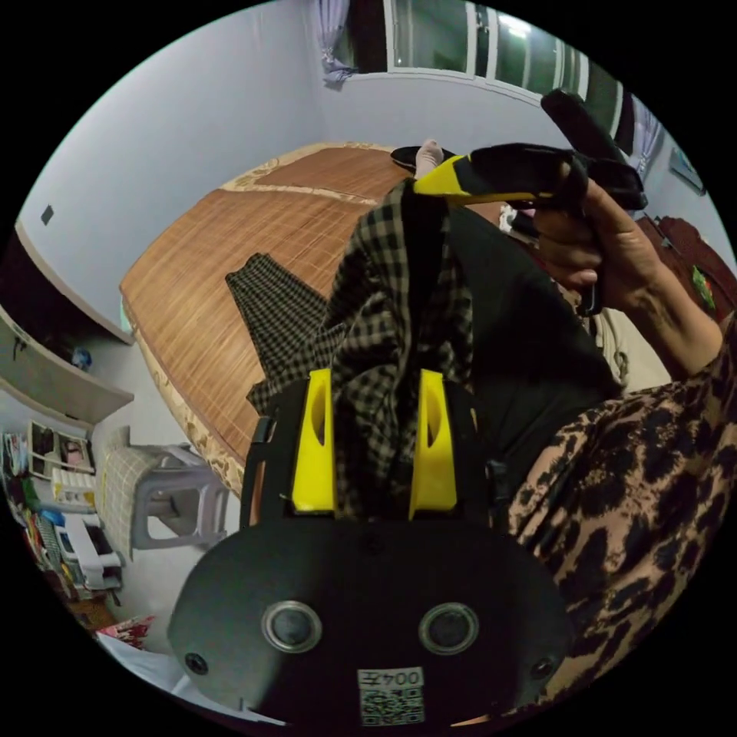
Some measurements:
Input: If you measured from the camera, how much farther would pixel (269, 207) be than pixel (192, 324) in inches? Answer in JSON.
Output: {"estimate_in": 8.7}
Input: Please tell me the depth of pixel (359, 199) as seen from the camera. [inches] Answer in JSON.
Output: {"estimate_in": 28.3}
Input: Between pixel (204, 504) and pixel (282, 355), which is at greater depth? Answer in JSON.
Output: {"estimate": "pixel (204, 504)"}
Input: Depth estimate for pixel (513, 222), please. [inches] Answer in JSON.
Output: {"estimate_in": 19.8}
